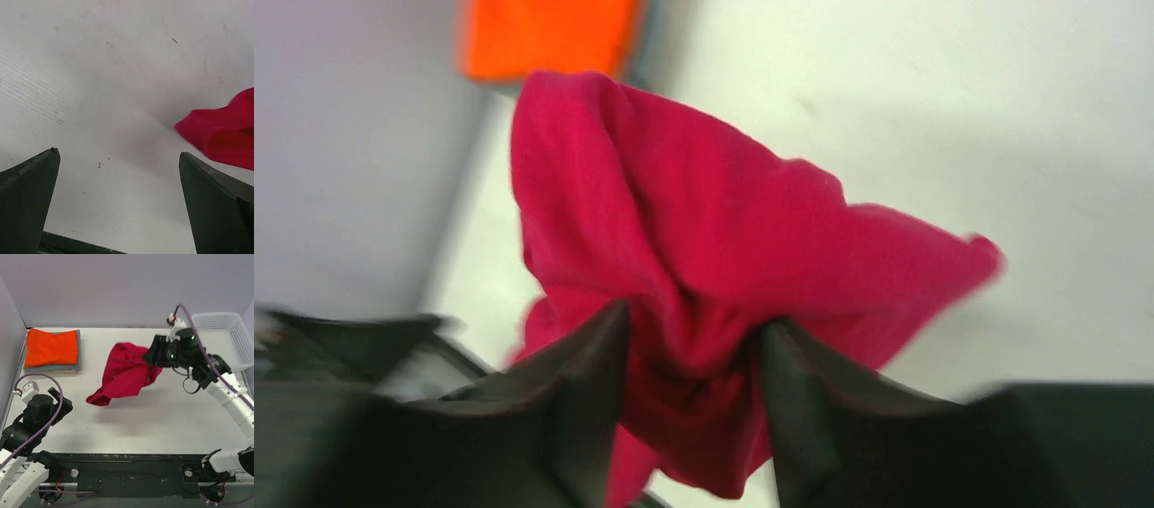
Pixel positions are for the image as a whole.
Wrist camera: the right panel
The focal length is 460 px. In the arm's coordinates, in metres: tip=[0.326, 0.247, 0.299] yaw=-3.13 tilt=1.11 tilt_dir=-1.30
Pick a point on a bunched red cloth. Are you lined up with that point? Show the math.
Bunched red cloth: pixel (699, 213)
Spot straight below the gripper: (691, 309)
Gap right in the picture ≈ 0.013 m
Gap up in the picture ≈ 0.027 m
Picture right, in the arm's axes = (cos(yaw), sin(yaw)) = (cos(-3.13), sin(-3.13)) = (-1.000, -0.012)
Picture up, in the arm's axes = (-sin(yaw), cos(yaw)) = (0.012, -1.000)
Move = gap right * picture right + gap up * picture up = 0.013 * (-1.000, -0.012) + 0.027 * (0.012, -1.000) = (-0.013, -0.027) m
Target = tip + move = (0.326, 0.247) + (-0.013, -0.027) = (0.313, 0.220) m
Length of the move = sqrt((-0.013)^2 + (-0.027)^2) = 0.030 m
Lined up (within 0.02 m)? 0.030 >= 0.02, so no
